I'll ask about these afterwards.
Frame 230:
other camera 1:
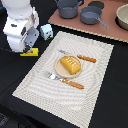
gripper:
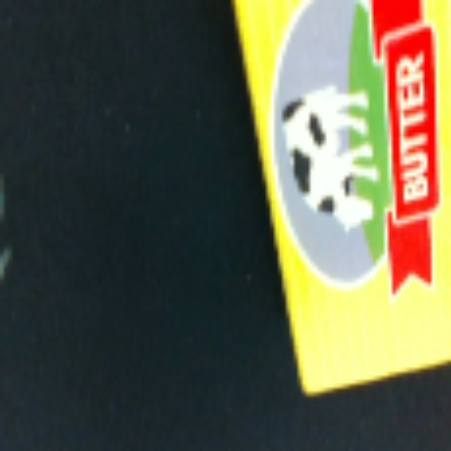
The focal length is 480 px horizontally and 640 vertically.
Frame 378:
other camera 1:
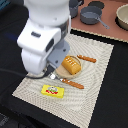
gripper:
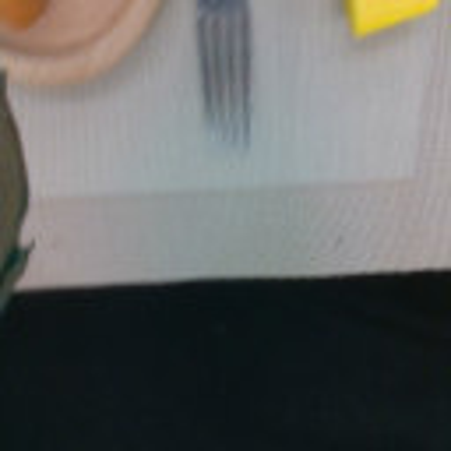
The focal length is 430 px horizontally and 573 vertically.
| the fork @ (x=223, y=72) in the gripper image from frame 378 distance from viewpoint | 22.8 cm. |
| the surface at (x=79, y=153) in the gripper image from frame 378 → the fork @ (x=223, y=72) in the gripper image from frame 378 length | 8.8 cm. |
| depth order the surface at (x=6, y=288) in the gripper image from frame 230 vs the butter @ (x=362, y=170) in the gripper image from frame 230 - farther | The surface at (x=6, y=288) in the gripper image from frame 230. |
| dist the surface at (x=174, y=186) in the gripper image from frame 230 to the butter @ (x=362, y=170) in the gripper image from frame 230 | 4.6 cm. |
